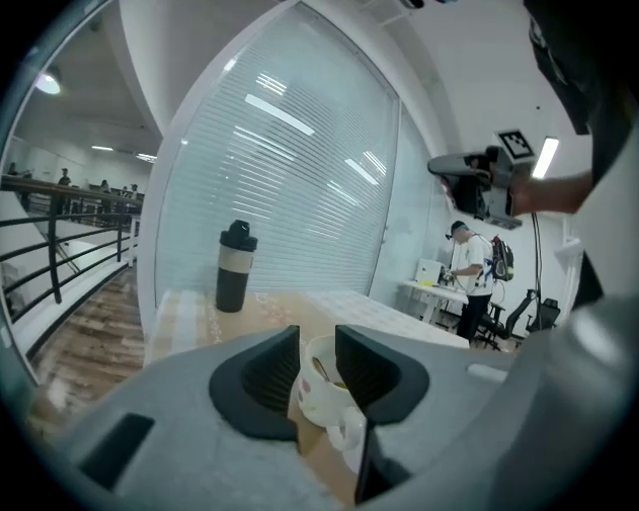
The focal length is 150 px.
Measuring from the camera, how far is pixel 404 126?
3.185 feet

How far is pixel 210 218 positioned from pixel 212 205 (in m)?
0.036

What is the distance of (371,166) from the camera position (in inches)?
30.89

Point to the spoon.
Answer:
(319, 369)

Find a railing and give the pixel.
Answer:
[56, 260]

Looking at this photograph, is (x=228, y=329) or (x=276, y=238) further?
(x=276, y=238)

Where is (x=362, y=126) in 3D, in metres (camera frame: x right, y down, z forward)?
(0.238, -0.719, 0.684)

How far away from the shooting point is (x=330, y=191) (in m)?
0.648

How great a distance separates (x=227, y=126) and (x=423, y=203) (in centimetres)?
183.3

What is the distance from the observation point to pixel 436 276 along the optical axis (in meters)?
1.411

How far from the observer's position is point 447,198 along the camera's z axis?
245.8 centimetres

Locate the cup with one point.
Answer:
[324,392]

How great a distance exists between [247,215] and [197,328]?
0.353 meters

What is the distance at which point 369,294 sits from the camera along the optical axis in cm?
102.6

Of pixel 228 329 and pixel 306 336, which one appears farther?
pixel 306 336

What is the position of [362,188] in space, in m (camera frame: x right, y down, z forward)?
(0.231, -0.363, 0.771)

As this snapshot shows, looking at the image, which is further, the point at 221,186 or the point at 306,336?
the point at 221,186

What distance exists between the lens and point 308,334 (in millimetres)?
339

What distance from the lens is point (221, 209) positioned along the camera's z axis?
1.322 feet

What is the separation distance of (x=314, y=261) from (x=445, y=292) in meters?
1.371
